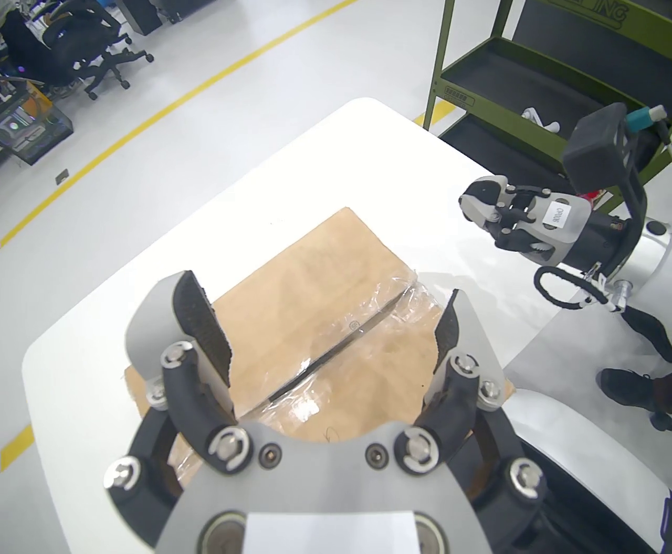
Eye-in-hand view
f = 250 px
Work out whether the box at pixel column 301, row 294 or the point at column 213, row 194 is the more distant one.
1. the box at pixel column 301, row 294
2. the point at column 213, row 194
2. the point at column 213, row 194
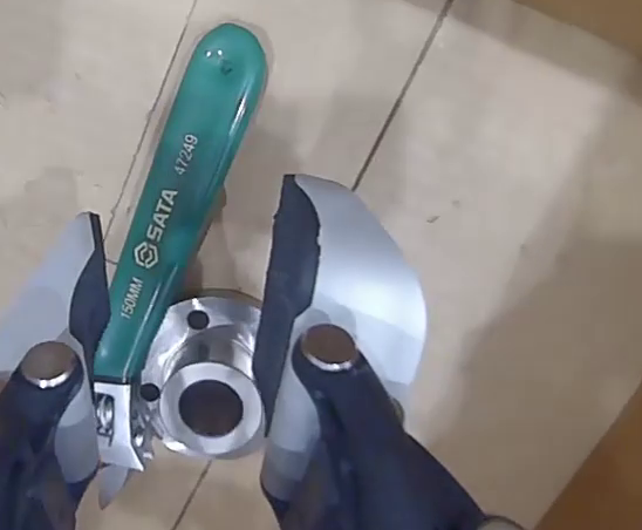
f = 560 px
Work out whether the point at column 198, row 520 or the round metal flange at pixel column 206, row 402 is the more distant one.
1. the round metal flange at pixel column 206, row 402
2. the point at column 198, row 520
2. the point at column 198, row 520
